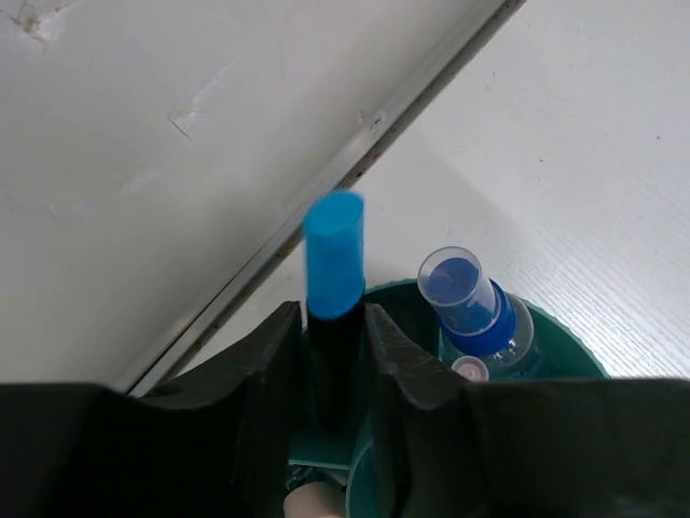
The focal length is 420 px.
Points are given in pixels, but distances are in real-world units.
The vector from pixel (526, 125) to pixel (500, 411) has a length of 26.2 cm.
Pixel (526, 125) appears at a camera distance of 25.6 cm.
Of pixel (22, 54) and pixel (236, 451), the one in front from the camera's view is pixel (236, 451).
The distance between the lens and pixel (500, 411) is 3.3 cm.
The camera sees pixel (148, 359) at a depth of 30.3 cm.
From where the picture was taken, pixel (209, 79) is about 15.7 cm away.
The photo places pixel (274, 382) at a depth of 10.8 cm.
